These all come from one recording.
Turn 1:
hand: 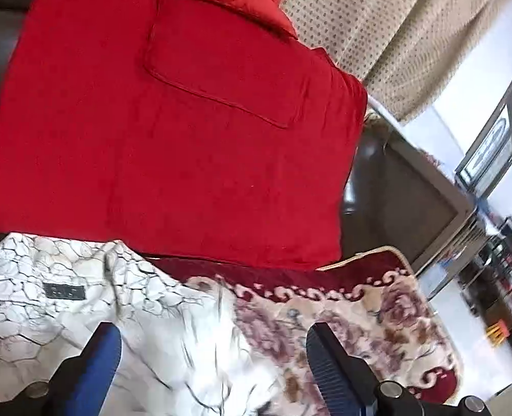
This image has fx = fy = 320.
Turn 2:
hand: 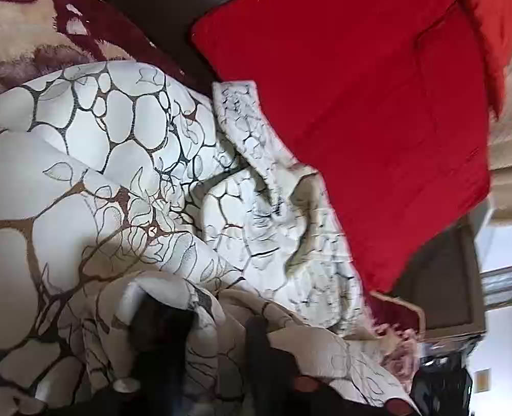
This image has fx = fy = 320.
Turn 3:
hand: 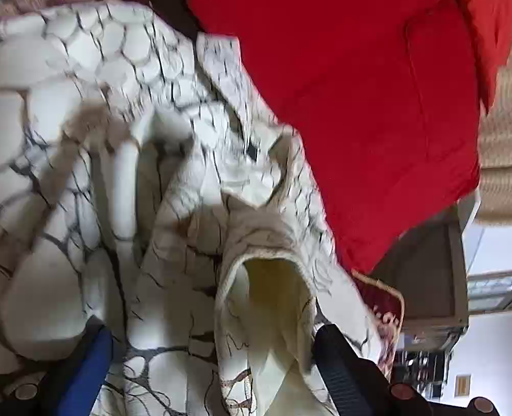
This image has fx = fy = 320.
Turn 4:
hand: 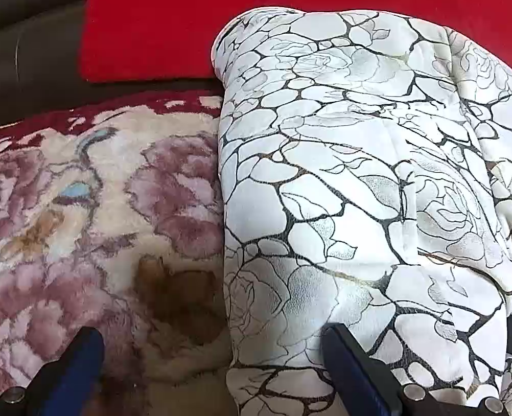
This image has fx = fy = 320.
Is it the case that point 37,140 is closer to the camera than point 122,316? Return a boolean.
false

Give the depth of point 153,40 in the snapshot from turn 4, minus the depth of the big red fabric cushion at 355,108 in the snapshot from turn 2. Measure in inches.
-4.7

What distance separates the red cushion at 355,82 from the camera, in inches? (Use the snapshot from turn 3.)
19.0

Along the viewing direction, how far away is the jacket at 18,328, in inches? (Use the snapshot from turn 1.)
10.3

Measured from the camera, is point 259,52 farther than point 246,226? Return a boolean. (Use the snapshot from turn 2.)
true

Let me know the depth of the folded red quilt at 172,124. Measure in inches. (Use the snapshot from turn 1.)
21.4

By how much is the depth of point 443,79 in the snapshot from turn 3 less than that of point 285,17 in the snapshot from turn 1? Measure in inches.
3.7

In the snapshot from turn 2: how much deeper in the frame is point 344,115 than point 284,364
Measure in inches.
14.5

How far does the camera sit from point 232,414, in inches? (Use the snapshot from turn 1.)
12.2

